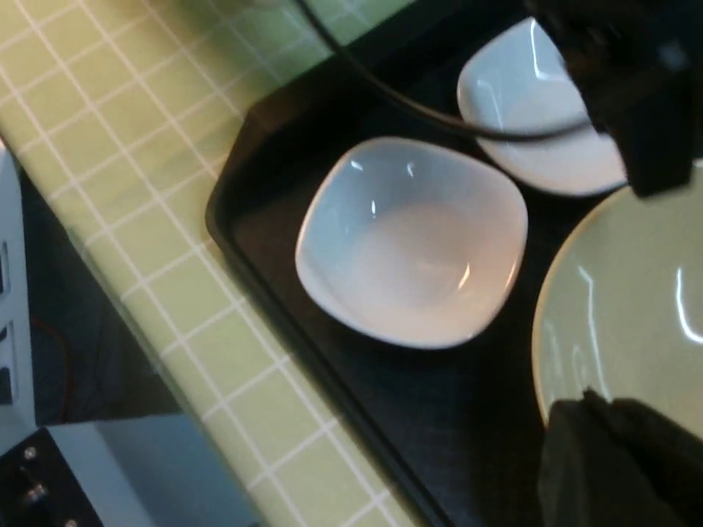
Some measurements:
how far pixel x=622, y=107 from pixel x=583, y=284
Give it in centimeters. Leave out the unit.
12.5
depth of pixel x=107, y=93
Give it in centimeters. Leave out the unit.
49.0
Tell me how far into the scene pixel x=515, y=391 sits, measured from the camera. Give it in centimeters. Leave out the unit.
36.8
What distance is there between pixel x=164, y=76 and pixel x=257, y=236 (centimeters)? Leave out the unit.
15.5
